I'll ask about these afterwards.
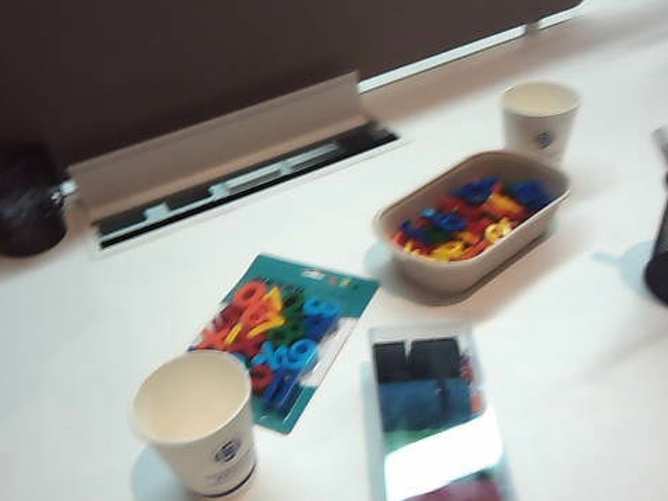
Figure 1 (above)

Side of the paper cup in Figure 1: left.
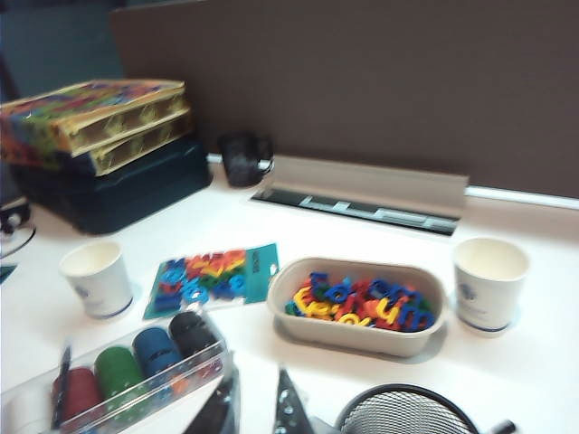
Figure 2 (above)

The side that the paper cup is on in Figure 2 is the right.
